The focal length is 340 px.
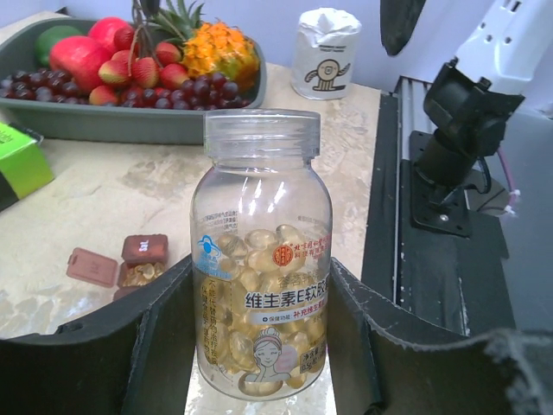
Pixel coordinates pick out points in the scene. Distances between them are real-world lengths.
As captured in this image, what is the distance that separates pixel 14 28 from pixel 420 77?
0.77 meters

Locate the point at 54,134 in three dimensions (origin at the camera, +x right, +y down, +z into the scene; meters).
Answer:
(-0.286, -0.095, 0.419)

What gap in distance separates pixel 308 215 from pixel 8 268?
33.3 cm

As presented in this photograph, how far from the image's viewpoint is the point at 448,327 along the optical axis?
315 millimetres

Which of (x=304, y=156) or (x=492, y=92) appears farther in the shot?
(x=492, y=92)

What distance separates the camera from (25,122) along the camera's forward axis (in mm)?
398

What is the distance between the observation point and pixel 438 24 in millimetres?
584

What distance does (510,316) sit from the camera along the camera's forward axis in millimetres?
328

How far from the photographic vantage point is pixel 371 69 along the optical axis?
2.189 ft

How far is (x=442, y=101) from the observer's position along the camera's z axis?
0.37 meters

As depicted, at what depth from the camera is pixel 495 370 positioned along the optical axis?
33 mm

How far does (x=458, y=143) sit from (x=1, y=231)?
485 mm

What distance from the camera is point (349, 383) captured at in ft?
0.29

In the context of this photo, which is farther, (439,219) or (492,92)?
(439,219)

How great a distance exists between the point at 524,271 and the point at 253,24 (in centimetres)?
61.0

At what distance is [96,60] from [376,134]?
1.363 ft

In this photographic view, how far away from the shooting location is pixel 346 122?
0.54 metres

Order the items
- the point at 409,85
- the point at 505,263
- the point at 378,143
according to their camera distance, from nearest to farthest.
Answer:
the point at 505,263
the point at 378,143
the point at 409,85

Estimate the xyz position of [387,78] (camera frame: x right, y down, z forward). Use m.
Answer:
(0.212, -0.264, 0.672)

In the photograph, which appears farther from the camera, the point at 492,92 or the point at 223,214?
the point at 492,92

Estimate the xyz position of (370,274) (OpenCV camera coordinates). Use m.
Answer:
(0.093, 0.068, 0.355)

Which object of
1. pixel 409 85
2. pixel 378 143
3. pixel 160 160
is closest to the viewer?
pixel 160 160

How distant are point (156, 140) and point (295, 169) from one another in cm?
38.0
